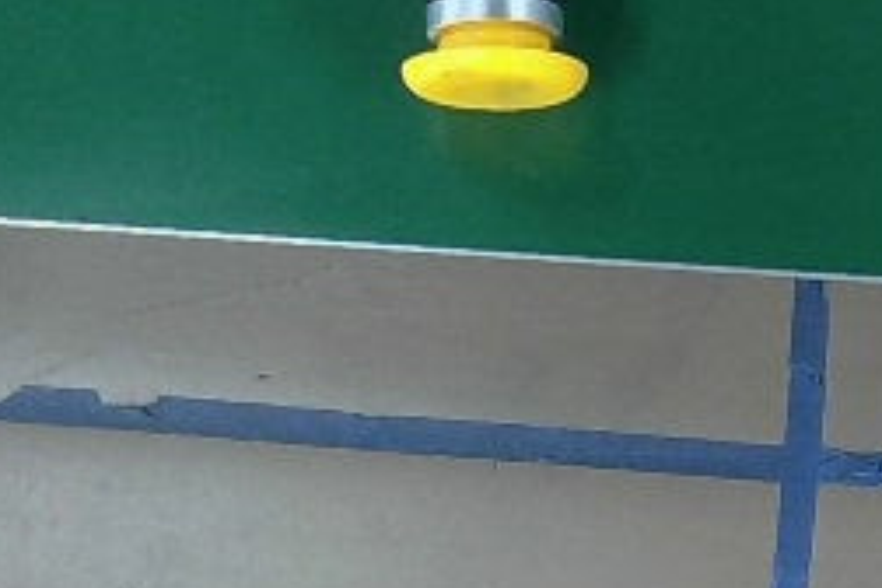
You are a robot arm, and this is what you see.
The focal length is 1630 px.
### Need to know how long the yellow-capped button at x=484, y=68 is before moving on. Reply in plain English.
About 1.5 inches.

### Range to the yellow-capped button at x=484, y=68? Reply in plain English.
Estimated at 13.2 inches.

